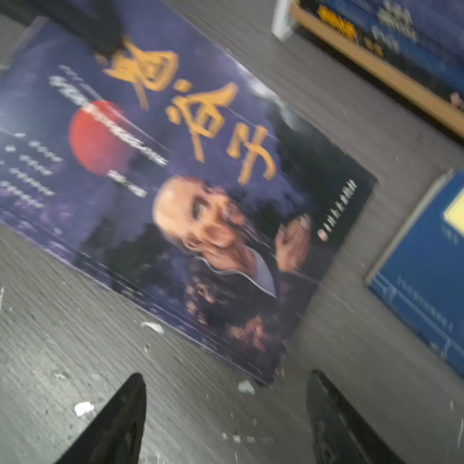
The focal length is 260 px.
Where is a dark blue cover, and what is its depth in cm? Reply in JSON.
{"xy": [144, 160], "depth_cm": 14.9}
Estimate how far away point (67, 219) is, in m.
0.14
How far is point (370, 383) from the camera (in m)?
0.19
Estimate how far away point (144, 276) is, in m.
0.15
